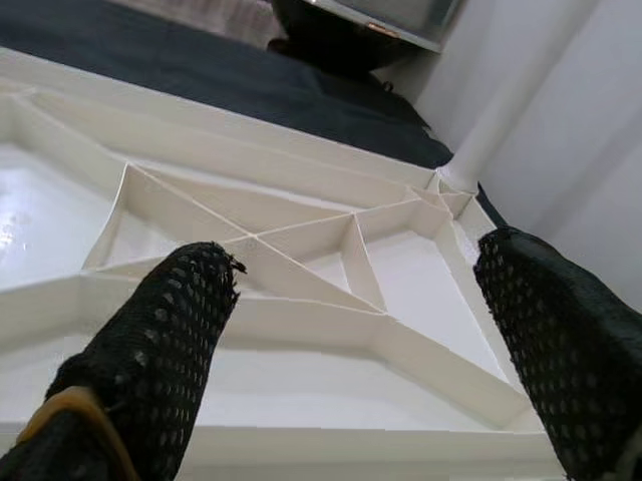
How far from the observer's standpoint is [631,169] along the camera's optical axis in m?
0.40

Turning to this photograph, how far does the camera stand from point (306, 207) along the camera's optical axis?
0.28 meters

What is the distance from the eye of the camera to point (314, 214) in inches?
11.24

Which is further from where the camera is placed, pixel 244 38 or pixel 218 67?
pixel 244 38

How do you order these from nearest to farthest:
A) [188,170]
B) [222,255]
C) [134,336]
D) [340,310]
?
1. [134,336]
2. [222,255]
3. [340,310]
4. [188,170]

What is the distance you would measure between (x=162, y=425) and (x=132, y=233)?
0.600 ft

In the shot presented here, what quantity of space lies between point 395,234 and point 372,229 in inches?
1.47

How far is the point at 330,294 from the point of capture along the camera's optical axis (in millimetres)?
222

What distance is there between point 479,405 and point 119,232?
216 millimetres

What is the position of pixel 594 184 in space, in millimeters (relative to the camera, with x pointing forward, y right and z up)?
(432, 292, 55)

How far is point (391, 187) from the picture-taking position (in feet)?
1.20

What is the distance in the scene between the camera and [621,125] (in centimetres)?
42.2

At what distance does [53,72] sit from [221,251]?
0.27 meters

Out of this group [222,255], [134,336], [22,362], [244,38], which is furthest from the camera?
[244,38]

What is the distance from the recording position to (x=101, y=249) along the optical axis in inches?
7.96

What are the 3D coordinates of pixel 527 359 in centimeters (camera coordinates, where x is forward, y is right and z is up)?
(7.6, 3.9, -2.3)

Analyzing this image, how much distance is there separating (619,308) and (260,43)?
1093 mm

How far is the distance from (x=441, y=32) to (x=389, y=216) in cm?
61.5

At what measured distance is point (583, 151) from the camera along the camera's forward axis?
0.45 meters

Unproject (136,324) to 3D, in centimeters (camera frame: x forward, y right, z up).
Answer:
(6.4, -2.9, -1.4)

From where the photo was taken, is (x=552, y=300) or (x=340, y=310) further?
(x=340, y=310)

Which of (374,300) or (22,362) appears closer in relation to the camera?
(22,362)

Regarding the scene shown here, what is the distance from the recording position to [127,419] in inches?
2.25
